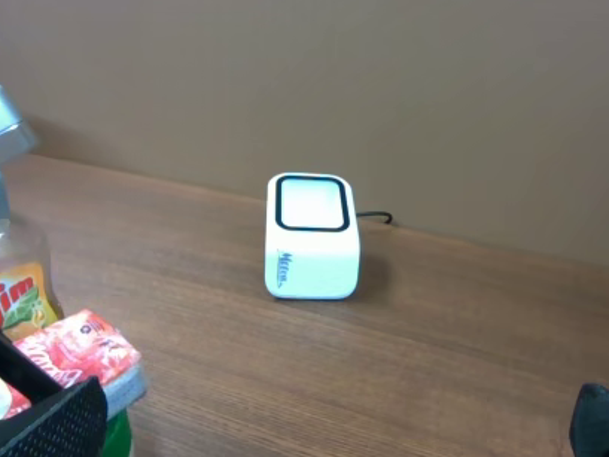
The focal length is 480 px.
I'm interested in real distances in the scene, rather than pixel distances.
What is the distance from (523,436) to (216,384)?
0.22m

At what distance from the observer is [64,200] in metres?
0.66

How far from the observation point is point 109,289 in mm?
471

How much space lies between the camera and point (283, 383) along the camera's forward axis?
367mm

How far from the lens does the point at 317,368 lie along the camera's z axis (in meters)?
0.38

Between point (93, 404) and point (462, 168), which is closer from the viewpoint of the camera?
point (93, 404)

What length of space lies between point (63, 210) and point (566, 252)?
0.63 m

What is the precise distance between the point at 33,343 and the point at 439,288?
1.267 ft

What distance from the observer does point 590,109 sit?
50.5 cm

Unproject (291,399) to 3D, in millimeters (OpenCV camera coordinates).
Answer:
(-9, 125, 353)

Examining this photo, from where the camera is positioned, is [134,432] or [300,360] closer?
[134,432]

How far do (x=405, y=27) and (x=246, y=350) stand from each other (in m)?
0.39

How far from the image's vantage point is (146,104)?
2.310 ft

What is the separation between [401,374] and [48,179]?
58.7 cm

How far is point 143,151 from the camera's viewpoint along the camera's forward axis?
0.74 m

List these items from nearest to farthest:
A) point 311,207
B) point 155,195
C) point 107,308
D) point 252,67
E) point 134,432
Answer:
point 134,432 → point 107,308 → point 311,207 → point 252,67 → point 155,195

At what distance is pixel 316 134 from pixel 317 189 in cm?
14.9

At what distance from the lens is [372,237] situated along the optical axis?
60.5 cm

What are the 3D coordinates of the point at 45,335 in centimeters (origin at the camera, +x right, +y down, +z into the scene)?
(-12.0, 5.0, 23.2)

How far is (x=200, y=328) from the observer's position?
423 millimetres

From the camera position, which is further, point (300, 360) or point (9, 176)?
point (9, 176)

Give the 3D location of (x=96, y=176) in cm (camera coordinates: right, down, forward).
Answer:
(-30.6, -7.7, 73.6)

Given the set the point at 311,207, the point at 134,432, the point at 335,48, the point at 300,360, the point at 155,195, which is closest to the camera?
the point at 134,432
